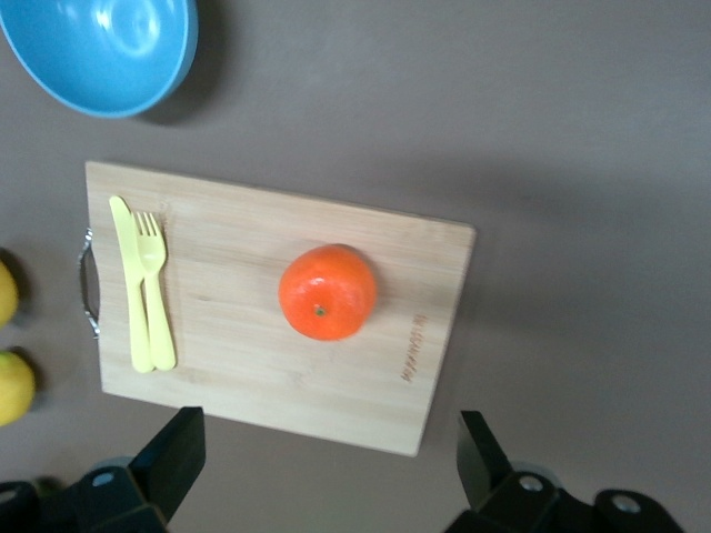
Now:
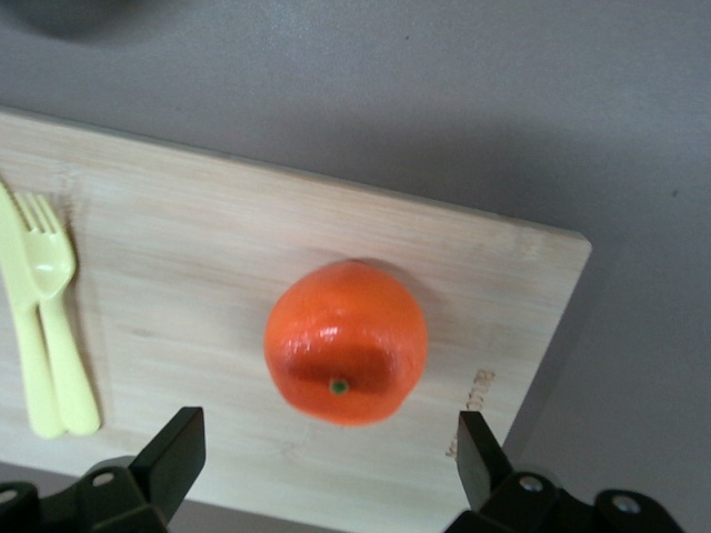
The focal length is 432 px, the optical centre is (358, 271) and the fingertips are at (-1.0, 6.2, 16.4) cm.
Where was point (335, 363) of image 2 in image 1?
[317, 298]
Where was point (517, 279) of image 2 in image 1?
[431, 253]
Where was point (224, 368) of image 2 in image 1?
[255, 320]
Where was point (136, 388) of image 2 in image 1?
[199, 336]
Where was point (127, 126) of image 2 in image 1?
[197, 171]
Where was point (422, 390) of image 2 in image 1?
[382, 330]
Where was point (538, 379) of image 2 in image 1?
[457, 321]
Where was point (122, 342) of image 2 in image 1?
[191, 305]
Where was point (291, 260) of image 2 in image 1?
[294, 247]
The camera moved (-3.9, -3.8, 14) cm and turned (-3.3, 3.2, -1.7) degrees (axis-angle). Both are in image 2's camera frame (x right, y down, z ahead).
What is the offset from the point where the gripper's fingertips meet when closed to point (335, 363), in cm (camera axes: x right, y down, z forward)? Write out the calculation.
Same point in image 1: (317, 298)
Lens distortion: small
With the camera's turn undone = (317, 298) rotated by (3.3, -3.2, 1.7) degrees = (292, 272)
Shift in y = 272 - 363 = -91 px
Pixels from centre = 272 - 271 = 1 px
Depth = (focal length * move down - pixels from centre * move ahead) / shift = (432 * (-3.8) - 1 * 14) / (-91) = (-1641.6 - 14) / (-91) = -1655.6 / (-91) = 18.2 cm
Right of the camera = (x - centre x) * depth / focal length = (335 - 358) * 18.2 / 432 = -1.0 cm
Down from the camera = (y - centre y) * depth / focal length = (363 - 271) * 18.2 / 432 = 3.9 cm
Offset = (right, down, depth) - fingertips = (-1.0, 3.9, 18.2) - (-1.0, 6.2, 16.4) = (0.0, -2.3, 1.8) cm
Is that point where the fingertips would close? no
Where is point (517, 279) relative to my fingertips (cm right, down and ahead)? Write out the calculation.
Same point in image 1: (431, 253)
Lens distortion: small
With the camera's turn undone = (431, 253) rotated by (3.3, -3.2, 1.7) degrees = (407, 230)
Shift in x = 407 - 517 = -110 px
Pixels from centre = 407 - 358 = 49 px
Depth = (focal length * move right - pixels from centre * move ahead) / shift = (432 * (-3.9) - 49 * 14) / (-110) = (-1684.8 - 686) / (-110) = -2370.8 / (-110) = 21.6 cm
Right of the camera = (x - centre x) * depth / focal length = (517 - 358) * 21.6 / 432 = 8.0 cm
Down from the camera = (y - centre y) * depth / focal length = (279 - 271) * 21.6 / 432 = 0.4 cm
Offset = (right, down, depth) - fingertips = (8.0, 0.4, 21.6) - (-1.0, 6.2, 16.4) = (9.0, -5.8, 5.2) cm
Is that point where the fingertips would close? no
